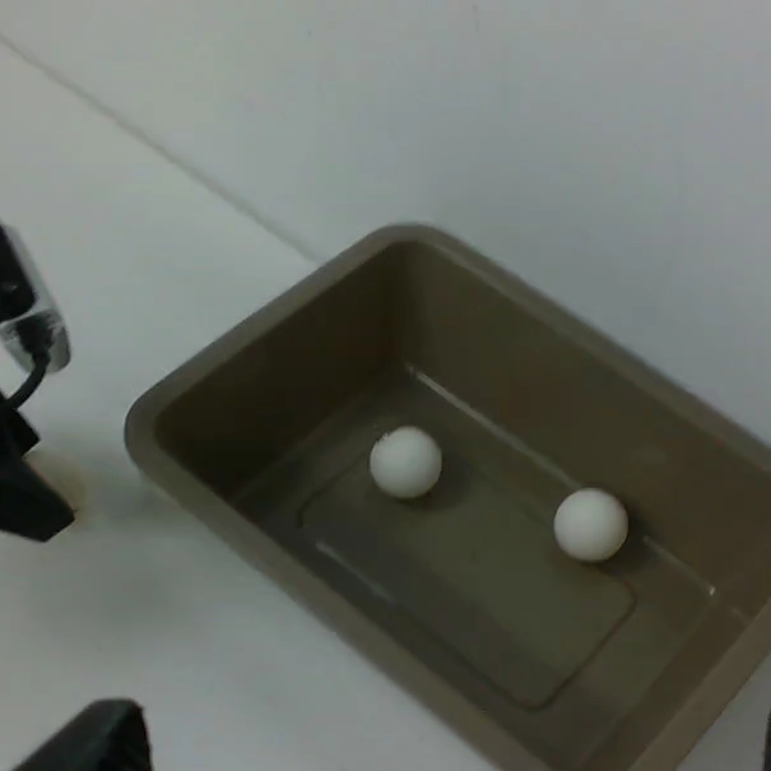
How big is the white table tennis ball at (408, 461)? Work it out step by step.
Actual size ≈ 4.1 cm
Edges: (374, 479), (439, 447)
Apparent size = √((439 − 374)² + (479 − 447)²) = 72 px
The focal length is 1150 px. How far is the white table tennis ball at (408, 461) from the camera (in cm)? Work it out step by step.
Depth = focal length × actual size ÷ apparent size = 1150 × 4.1 ÷ 72 = 65.5 cm
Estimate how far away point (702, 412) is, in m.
0.601
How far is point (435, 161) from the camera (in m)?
0.631
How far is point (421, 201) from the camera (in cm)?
66.2
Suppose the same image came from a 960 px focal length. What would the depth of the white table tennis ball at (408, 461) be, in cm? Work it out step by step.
Depth = focal length × actual size ÷ apparent size = 960 × 4.1 ÷ 72 = 54.7 cm
